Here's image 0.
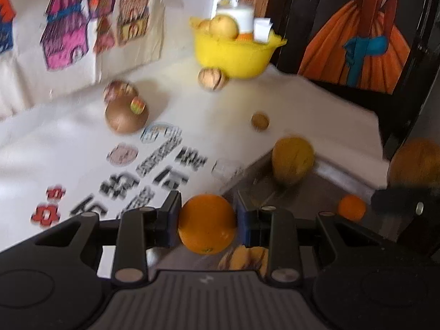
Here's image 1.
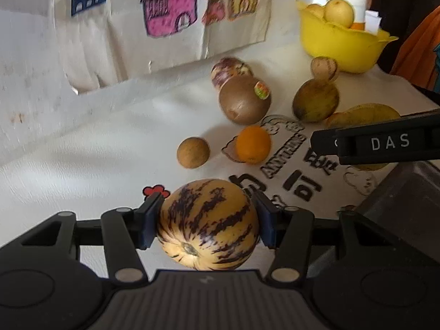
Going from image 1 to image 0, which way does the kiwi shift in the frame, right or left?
left
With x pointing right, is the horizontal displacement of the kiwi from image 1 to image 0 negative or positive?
negative
